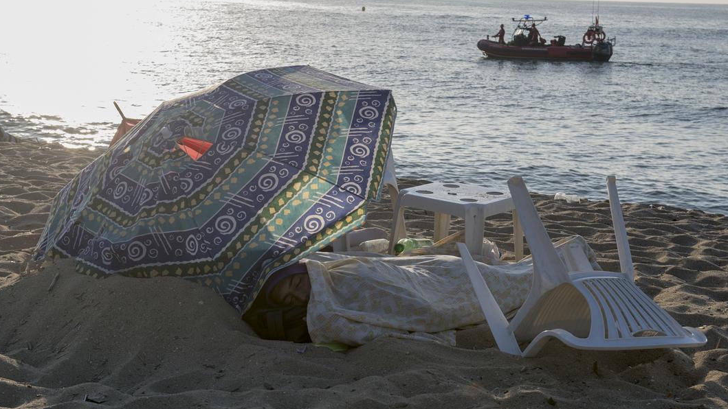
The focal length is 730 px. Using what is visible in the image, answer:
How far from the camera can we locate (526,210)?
9.05 ft

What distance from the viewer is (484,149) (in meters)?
12.4

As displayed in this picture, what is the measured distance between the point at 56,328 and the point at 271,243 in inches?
42.7

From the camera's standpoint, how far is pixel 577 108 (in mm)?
18952

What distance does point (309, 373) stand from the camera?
2.93 metres

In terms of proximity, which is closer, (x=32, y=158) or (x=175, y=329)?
(x=175, y=329)

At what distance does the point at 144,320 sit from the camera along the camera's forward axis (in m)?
3.24

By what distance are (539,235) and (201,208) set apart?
155 cm

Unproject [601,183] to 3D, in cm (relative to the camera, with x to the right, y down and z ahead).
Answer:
(327, -29, 1009)

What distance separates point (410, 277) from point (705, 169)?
9147 mm

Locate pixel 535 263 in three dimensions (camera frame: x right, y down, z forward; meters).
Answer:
(0.67, 0.23, 2.87)

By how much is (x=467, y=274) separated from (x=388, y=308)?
0.48 metres

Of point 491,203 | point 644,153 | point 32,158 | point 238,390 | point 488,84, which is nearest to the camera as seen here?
point 238,390

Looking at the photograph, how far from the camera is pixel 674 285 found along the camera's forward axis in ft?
14.6

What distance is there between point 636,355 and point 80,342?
2.40m

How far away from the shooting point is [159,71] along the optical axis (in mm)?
22630

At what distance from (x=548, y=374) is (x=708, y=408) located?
0.58 m

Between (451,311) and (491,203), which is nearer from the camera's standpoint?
(451,311)

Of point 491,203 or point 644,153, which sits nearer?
point 491,203

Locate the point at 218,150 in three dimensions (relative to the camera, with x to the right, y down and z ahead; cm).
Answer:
(-70, -26, 350)

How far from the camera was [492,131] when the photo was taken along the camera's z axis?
14.3 metres

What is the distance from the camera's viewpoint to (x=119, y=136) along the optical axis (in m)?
4.51

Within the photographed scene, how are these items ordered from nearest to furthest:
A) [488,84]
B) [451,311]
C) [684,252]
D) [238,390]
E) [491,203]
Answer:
[238,390]
[451,311]
[491,203]
[684,252]
[488,84]
